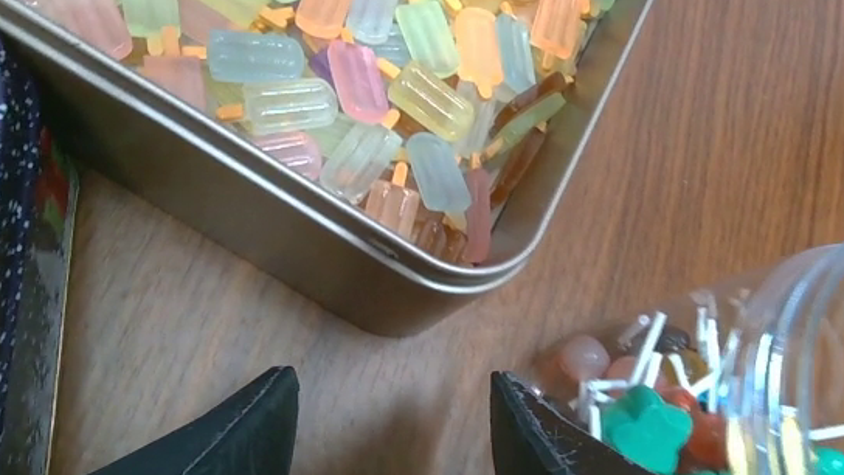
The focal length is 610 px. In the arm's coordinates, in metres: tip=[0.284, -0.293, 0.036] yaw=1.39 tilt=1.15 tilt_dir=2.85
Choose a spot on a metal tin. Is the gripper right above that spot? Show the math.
Metal tin: pixel (166, 152)
Spot straight below the gripper: (374, 397)
Offset right in the image ≈ -0.056 m
Offset up in the image ≈ 0.046 m
Image right, in the arm's axes = (cos(yaw), sin(yaw)) = (cos(1.39), sin(1.39)) = (0.180, 0.984)
Image up, in the arm's axes = (-sin(yaw), cos(yaw)) = (-0.984, 0.180)
Move = offset right × image right + offset up × image up = -0.056 × (0.180, 0.984) + 0.046 × (-0.984, 0.180) = (-0.055, -0.047) m
New position = tip + move = (0.284, -0.293) + (-0.055, -0.047) = (0.229, -0.340) m
Length of the move = √((-0.055)² + (-0.047)²) = 0.072 m
Lined up (within 0.02 m)? 0.072 ≥ 0.02, so no
